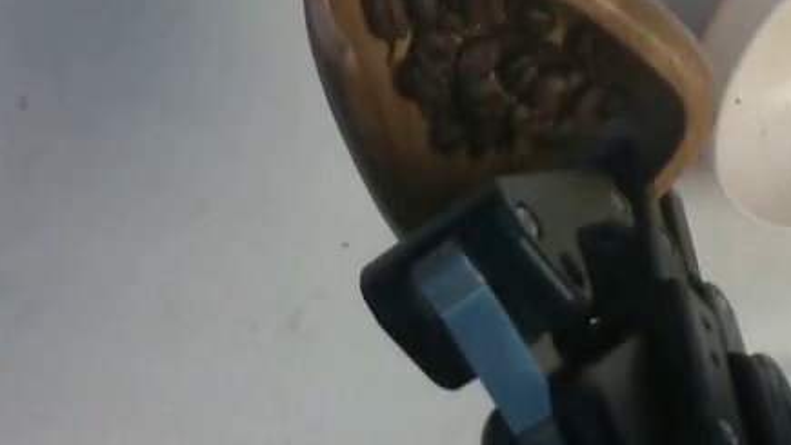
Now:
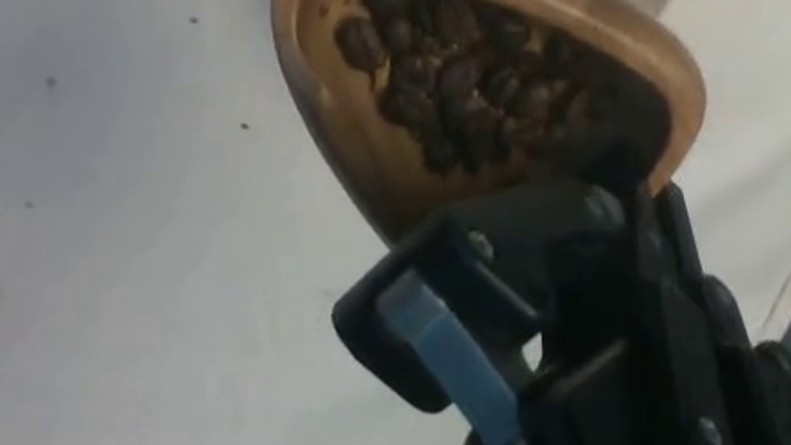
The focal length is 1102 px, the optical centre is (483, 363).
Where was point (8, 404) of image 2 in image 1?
[270, 409]
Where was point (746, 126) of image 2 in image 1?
out of view
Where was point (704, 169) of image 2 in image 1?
out of view
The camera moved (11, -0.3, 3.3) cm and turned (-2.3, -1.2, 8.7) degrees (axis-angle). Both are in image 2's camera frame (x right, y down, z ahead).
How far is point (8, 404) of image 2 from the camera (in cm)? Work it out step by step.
Same point in image 1: (270, 409)
Lens distortion: small
Without the rotation = (270, 409) rotated by (2.3, 1.2, -8.7) degrees = (300, 395)
Shift in x = 300 − 8 = 292 px
Pixels from centre = 300 − 483 = -183 px
Depth = (focal length × move right − pixels from centre × move ahead) / shift = (1102 × 11 − (-183) × 3.3) / 292 = (12122 − (-603.9)) / 292 = 12725.9 / 292 = 43.6 cm
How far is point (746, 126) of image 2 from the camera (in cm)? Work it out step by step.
Same point in image 1: out of view, so can't triangulate
Depth by eye ≈ 51.3 cm
